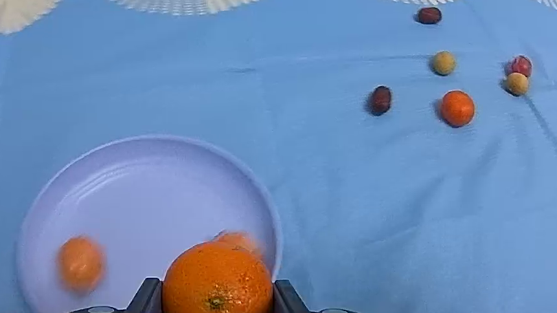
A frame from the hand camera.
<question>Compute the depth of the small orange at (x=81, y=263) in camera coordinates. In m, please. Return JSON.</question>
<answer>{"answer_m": 0.333}</answer>
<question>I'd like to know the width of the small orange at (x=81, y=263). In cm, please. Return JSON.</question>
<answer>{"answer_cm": 3.8}</answer>
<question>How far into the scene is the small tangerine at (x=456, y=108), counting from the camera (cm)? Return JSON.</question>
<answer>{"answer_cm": 44.3}</answer>
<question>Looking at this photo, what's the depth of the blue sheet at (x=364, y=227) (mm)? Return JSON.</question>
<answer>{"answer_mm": 385}</answer>
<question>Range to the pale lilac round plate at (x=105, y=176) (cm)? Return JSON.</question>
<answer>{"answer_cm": 40.6}</answer>
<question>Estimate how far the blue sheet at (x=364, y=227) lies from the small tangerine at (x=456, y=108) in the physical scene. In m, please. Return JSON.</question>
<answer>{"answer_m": 0.173}</answer>
